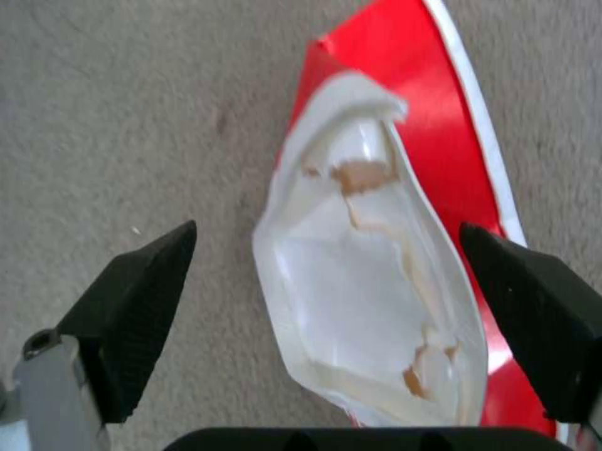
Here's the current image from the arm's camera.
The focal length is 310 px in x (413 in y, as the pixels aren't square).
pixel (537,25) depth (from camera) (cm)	14
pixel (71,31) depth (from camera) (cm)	15
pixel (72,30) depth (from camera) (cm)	15
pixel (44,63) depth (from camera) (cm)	15
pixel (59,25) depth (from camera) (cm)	15
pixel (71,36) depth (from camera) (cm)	15
